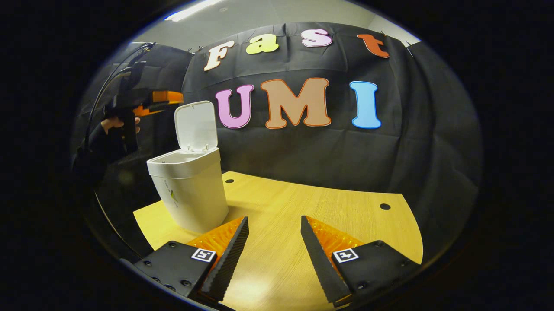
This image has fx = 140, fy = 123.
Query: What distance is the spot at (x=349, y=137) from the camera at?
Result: 59.4 centimeters
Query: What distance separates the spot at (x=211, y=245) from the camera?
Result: 8.7 centimeters
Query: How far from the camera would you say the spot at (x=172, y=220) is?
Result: 42.3 centimeters
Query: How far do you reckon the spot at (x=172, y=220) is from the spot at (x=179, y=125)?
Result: 41.4 centimeters
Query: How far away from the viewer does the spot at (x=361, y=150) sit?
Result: 58.8 centimeters
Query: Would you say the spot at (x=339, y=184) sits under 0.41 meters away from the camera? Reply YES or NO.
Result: NO
